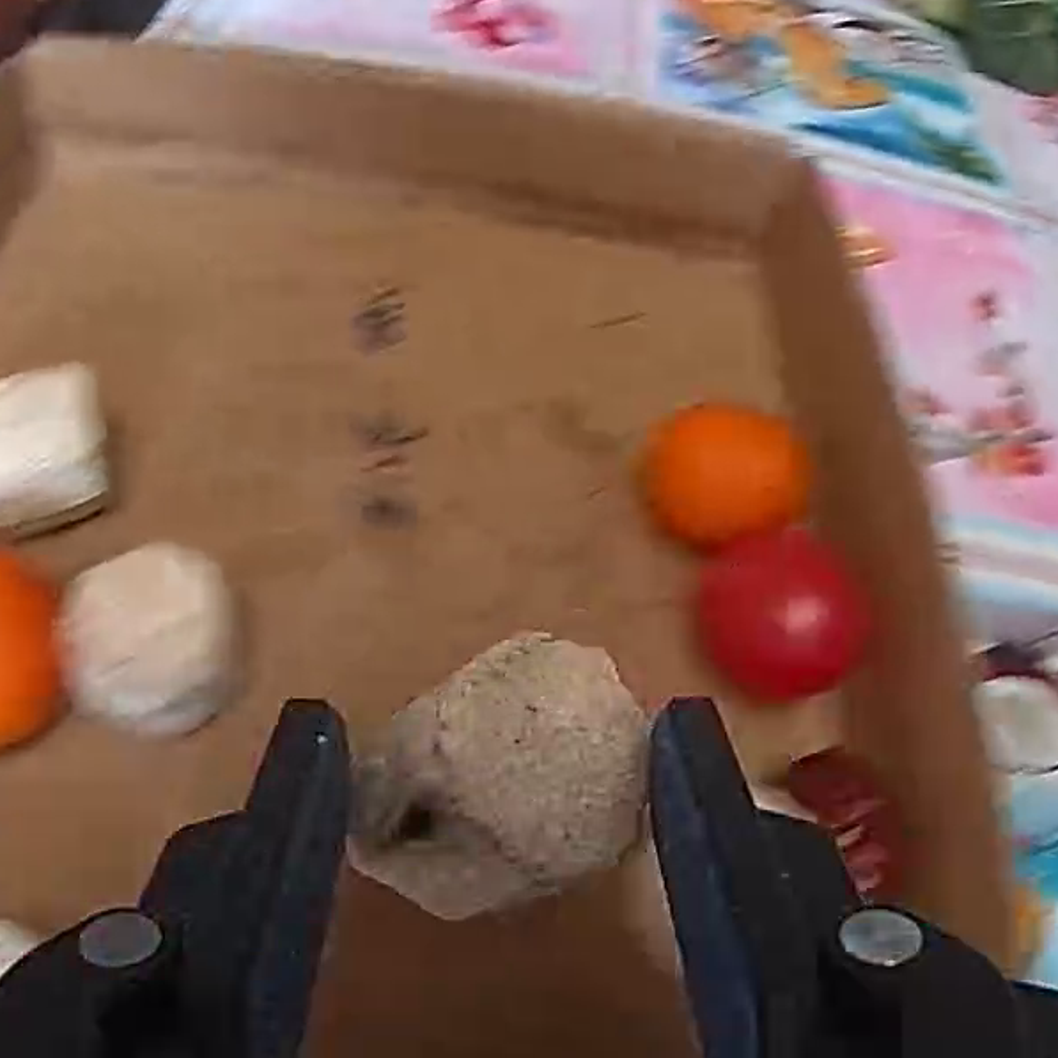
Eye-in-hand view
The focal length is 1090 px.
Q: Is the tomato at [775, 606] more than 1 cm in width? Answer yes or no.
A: yes
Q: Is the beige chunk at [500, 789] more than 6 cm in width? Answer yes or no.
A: no
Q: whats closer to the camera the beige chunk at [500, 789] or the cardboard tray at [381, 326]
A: beige chunk
